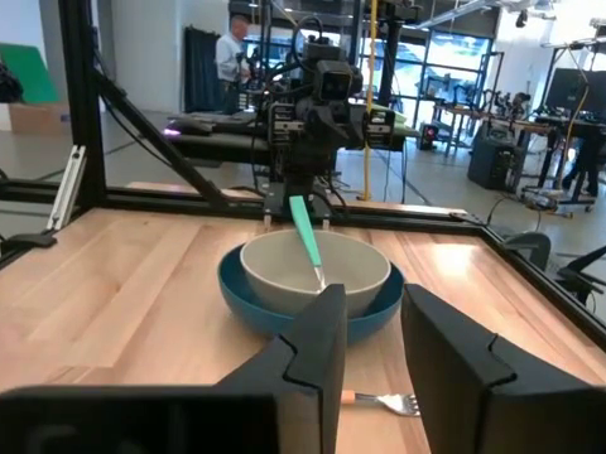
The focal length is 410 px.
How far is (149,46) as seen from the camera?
5.61 m

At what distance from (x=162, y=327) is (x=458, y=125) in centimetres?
562.2

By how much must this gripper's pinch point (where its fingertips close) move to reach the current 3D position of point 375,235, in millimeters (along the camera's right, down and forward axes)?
(116, -4, 646)

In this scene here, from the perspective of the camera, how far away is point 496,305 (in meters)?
0.53

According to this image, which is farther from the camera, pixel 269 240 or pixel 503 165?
pixel 503 165

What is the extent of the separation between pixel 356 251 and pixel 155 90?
592.1 cm

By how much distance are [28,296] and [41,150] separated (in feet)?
15.11

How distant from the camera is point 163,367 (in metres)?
0.38

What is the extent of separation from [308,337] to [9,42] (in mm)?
6034

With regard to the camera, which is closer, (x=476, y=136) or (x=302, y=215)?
(x=302, y=215)

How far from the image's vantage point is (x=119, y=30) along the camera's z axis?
5604 mm

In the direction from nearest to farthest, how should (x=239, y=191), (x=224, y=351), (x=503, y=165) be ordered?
(x=224, y=351)
(x=239, y=191)
(x=503, y=165)

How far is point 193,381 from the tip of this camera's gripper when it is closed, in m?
0.31

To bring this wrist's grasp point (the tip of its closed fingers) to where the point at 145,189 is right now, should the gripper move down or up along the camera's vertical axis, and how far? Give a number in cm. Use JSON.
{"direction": "up", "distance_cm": 9.2}

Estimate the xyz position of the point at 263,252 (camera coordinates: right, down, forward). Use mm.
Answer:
(-47, 32, 505)

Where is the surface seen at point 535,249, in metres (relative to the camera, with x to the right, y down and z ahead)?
(0.424, 0.040, 0.703)

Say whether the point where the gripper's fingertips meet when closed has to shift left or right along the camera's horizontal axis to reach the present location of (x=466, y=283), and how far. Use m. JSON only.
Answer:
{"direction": "right", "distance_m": 0.226}

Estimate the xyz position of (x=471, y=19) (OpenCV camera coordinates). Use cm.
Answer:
(216.2, -266.2, 503.9)

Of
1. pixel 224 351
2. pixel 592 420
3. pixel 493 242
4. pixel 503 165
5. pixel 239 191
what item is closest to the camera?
pixel 592 420

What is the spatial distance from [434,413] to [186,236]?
63.1 centimetres

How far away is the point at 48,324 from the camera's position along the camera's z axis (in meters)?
0.43

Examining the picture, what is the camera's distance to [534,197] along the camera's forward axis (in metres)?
4.40

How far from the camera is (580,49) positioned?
4734 mm

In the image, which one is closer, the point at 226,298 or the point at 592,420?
the point at 592,420

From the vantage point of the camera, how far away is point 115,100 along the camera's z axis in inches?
27.83

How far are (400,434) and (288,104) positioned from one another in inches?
18.82

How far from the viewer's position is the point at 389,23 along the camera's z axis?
4.693 feet
